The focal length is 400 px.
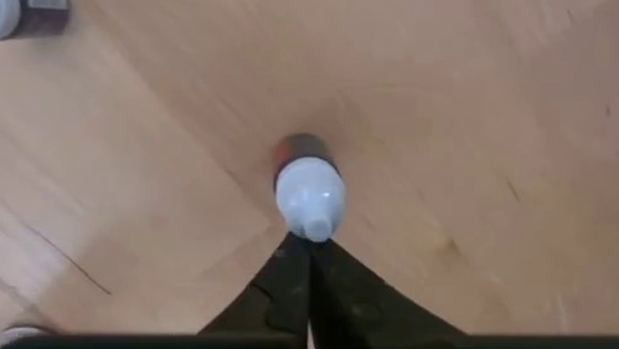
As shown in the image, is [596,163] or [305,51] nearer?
[305,51]

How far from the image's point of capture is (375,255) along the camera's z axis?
0.500 ft

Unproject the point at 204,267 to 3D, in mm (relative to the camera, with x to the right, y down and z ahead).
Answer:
(-40, 35, 149)

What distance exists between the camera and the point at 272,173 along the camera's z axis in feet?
0.449

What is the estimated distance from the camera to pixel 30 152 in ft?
0.419

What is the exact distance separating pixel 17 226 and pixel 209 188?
2.87 inches

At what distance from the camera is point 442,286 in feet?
0.523

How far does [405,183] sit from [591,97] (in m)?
0.064

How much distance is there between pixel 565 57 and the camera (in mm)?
130

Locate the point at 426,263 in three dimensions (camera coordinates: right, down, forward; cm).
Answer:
(4.3, 3.4, 15.5)

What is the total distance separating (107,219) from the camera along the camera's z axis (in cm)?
13.9

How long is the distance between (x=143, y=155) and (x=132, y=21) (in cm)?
4.2

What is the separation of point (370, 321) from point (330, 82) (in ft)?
0.273

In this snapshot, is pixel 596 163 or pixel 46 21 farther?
pixel 596 163

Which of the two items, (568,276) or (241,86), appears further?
(568,276)

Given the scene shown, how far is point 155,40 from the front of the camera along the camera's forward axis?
0.119 metres

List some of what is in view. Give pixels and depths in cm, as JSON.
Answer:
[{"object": "food coloring", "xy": [308, 190], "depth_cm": 9.9}]

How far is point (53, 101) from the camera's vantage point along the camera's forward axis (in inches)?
4.82
